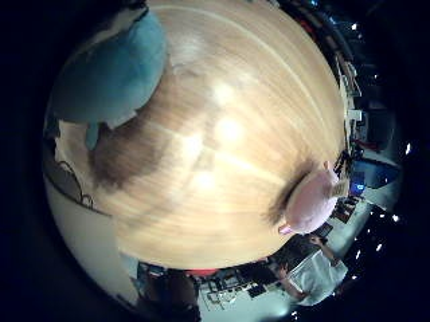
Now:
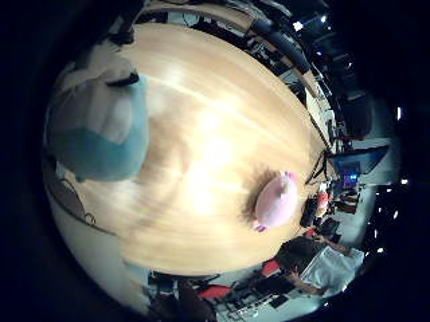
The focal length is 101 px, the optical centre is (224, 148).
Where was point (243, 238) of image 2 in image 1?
[258, 237]
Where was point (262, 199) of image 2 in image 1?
[302, 196]
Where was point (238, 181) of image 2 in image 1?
[276, 167]
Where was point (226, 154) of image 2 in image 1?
[272, 122]
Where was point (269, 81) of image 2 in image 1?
[317, 52]
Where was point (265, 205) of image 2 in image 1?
[306, 207]
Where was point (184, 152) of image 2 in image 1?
[205, 101]
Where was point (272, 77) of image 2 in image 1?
[319, 49]
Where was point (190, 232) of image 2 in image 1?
[194, 232]
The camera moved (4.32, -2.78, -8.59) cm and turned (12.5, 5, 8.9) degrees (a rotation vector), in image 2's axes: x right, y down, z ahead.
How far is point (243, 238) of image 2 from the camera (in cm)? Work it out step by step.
Same point in image 1: (258, 237)
Lens distortion: too large to triangulate
Depth ≈ 22.5 cm
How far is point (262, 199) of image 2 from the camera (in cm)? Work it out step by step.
Same point in image 1: (302, 196)
Lens distortion: too large to triangulate
Depth ≈ 20.5 cm
